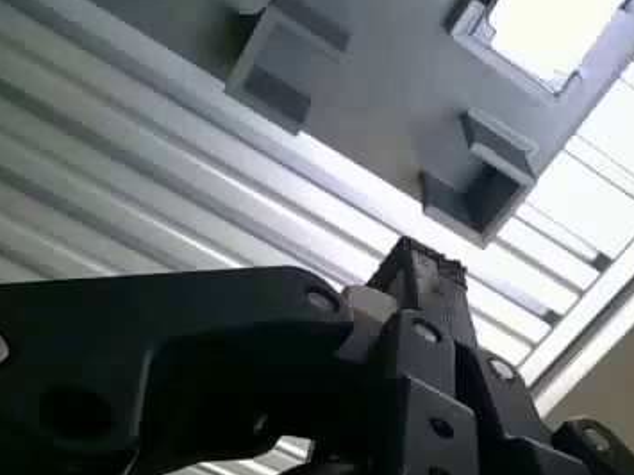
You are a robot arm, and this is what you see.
**At what distance from the camera does pixel 474,181 appear (cm)? A rough figure will do.**
33

**At what distance from the camera does pixel 245,220 appear (cm)? A rough figure will do.**
36

**At what distance from the camera does pixel 384,50 appear (cm)? A rough figure will do.**
31

**At what distance from the camera does pixel 277,343 appear (cm)? A rough figure will do.**
10

**At what distance from the camera does pixel 599,327 appear (cm)? A rough figure will do.**
37

**At what distance from the camera does pixel 611,277 appear (cm)? A rough figure will do.**
35

**Give the depth of pixel 209,29 relative to the camera. (in cm) A rough figure will do.**
31

**dist pixel 599,327 to pixel 277,343 (cm)? A rough figure will do.**
31

